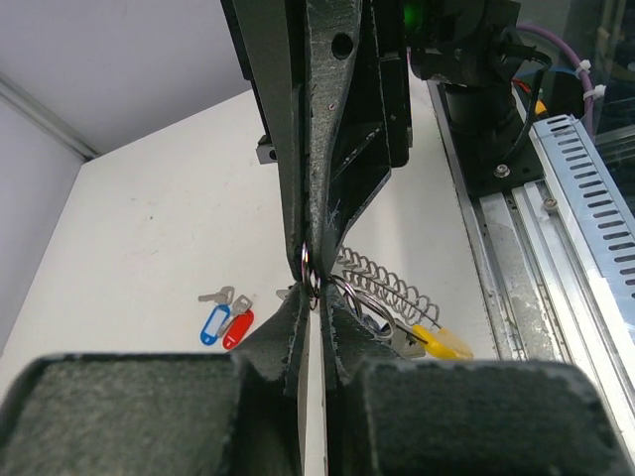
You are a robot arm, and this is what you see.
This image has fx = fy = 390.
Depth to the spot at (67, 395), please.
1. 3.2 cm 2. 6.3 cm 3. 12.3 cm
1
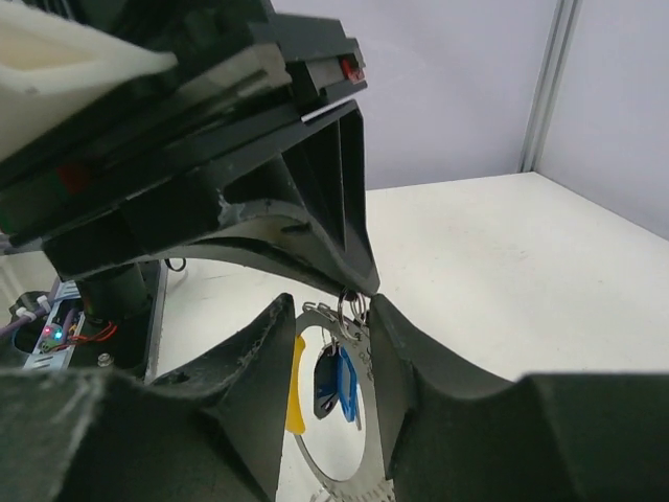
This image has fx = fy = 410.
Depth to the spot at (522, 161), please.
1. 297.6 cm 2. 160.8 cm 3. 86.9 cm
3
